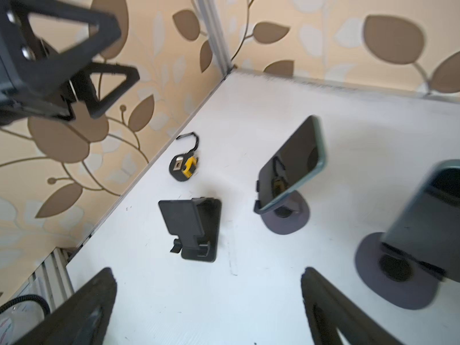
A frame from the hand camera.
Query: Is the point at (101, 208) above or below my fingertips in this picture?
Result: Above
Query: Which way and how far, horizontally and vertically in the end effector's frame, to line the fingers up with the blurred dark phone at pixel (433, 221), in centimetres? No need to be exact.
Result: Right by 20 centimetres, down by 3 centimetres
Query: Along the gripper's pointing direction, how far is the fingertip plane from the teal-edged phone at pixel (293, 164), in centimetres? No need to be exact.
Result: Approximately 16 centimetres
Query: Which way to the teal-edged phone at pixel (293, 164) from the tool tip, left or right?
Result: Right
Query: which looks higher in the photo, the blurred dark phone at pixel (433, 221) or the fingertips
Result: The blurred dark phone at pixel (433, 221)
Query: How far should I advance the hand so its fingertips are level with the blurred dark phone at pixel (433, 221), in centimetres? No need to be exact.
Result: Approximately 7 centimetres
